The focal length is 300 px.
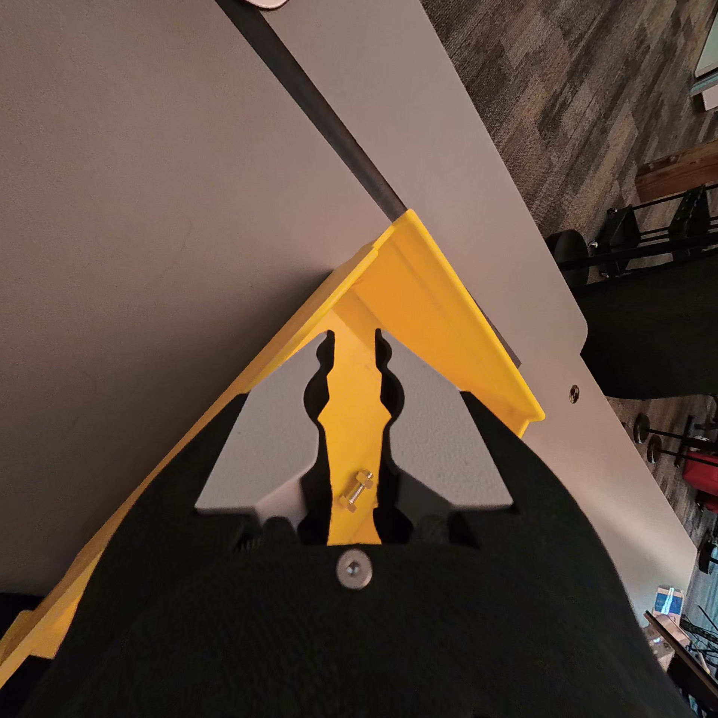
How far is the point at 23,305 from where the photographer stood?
0.170m

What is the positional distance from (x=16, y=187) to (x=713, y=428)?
5.123 metres

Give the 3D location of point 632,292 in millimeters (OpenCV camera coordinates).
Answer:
(498, -121, 548)

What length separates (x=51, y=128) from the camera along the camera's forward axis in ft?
0.555

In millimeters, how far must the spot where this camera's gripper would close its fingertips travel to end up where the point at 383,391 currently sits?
49

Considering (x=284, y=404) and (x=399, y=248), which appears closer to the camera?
(x=284, y=404)

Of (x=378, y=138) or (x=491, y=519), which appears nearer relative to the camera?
(x=491, y=519)

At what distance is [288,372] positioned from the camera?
10.4 cm

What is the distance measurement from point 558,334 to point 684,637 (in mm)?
767

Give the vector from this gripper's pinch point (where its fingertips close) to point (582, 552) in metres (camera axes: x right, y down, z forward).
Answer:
(0.043, 0.049, -0.098)

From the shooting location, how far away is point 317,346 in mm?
118

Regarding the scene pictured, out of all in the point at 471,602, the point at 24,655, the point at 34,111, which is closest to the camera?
the point at 471,602

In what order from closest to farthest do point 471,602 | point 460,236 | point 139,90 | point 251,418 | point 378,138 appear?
1. point 471,602
2. point 251,418
3. point 139,90
4. point 378,138
5. point 460,236

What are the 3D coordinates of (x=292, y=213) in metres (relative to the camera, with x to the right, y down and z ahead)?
(-0.053, -0.116, 0.241)

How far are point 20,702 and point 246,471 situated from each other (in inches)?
9.95

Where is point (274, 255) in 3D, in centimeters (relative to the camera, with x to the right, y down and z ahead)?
(-6.6, -8.1, 23.7)

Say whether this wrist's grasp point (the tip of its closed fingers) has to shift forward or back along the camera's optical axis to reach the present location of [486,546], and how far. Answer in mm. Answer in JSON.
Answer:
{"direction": "back", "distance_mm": 97}

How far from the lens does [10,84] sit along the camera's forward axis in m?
0.160

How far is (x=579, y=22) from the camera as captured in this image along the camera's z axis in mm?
1629

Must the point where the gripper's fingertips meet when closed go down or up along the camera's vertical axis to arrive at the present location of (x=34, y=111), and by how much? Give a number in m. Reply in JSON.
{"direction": "up", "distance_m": 0.123}

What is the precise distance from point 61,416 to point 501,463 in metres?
0.240

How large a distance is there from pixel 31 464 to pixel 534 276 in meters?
0.524

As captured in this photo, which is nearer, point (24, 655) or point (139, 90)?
point (24, 655)

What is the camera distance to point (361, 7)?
25.5 cm

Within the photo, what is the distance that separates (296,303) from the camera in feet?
0.817

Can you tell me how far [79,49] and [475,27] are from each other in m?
1.755

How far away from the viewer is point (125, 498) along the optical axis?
0.658 feet
